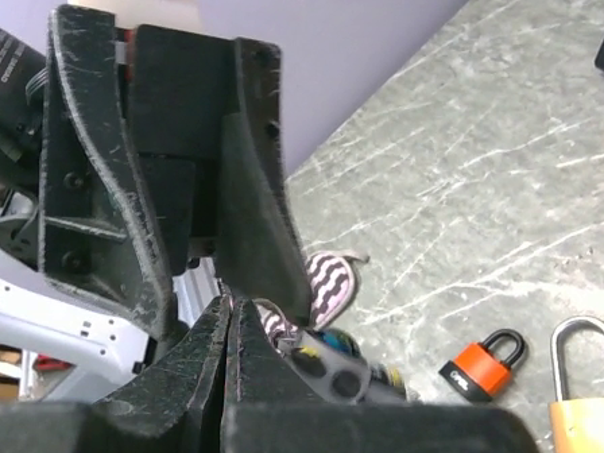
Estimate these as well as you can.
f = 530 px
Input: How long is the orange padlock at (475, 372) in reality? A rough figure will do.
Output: About 0.07 m
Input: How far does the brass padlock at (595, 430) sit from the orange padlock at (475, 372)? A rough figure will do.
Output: About 0.10 m
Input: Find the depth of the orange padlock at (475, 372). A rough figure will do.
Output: About 0.45 m
